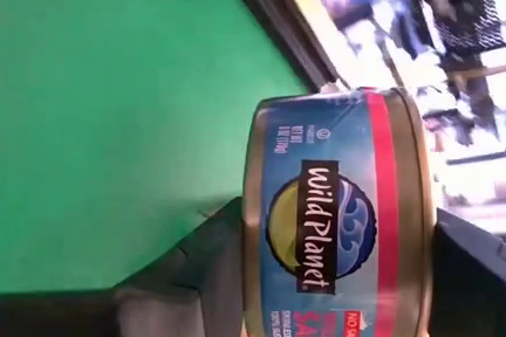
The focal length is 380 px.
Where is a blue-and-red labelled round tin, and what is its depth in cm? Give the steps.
Location: (340, 210)
Edge pixels: (245, 222), (433, 222)
Apparent span = 433 − 245 = 188 px
Real span ≈ 4.2 cm
Depth = focal length × real span ÷ apparent span = 380 × 4.2 ÷ 188 = 8.5 cm
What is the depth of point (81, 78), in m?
0.238
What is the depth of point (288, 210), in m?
0.084
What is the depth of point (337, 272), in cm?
8.2
